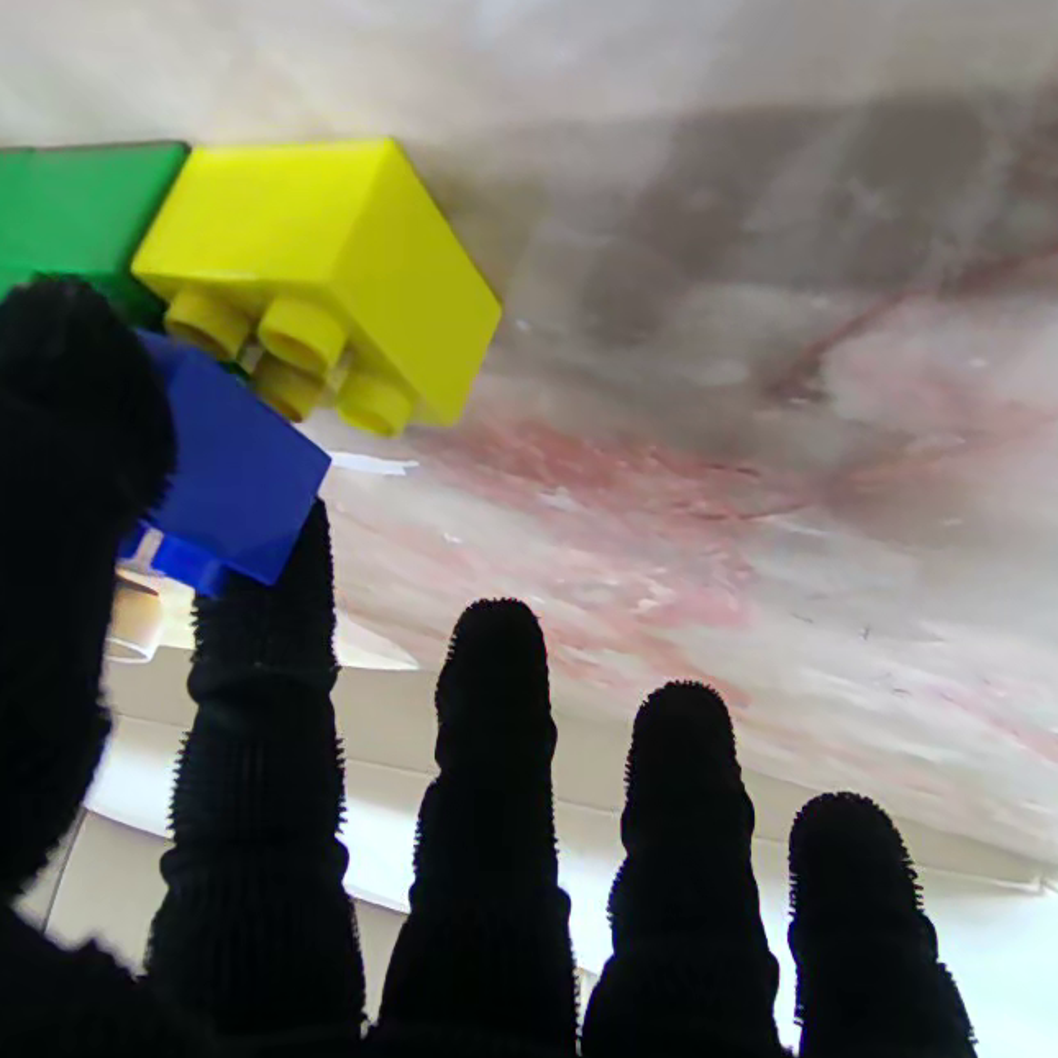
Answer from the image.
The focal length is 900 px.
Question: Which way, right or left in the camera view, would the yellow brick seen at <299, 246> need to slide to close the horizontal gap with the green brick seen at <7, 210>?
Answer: left

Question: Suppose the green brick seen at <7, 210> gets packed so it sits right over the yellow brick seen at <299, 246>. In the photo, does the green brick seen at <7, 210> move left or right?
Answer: right

